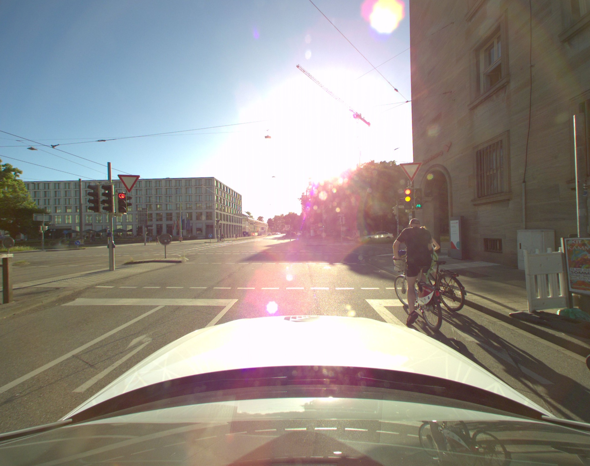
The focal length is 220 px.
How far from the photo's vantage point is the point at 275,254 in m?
16.2

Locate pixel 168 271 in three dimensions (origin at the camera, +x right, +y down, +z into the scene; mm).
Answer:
(-5317, 1601, 8970)

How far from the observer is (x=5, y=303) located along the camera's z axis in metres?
4.74

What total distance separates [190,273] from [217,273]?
113cm

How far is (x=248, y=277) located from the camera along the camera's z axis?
787cm

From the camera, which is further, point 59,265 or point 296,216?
point 296,216

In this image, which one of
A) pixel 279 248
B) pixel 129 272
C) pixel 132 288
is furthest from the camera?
pixel 279 248

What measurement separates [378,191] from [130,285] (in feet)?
137

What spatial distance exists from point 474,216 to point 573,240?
6.73 meters

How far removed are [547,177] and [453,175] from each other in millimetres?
4267

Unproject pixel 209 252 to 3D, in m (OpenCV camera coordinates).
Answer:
(-7.27, 1.66, 17.90)

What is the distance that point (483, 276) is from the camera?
21.8 feet

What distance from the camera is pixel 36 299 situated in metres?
4.98

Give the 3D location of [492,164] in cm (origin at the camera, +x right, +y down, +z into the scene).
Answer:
(777, -266, 885)

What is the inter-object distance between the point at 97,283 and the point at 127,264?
5459mm

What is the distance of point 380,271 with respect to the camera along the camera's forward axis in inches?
349

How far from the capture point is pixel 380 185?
41513mm

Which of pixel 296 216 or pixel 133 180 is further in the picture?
pixel 296 216

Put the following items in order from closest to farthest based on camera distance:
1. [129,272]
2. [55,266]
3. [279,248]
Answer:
[129,272], [55,266], [279,248]

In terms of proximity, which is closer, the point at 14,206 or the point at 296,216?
the point at 14,206

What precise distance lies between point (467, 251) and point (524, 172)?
3.85 meters

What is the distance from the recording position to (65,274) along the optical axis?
29.7 feet

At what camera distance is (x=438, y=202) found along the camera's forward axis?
13708mm
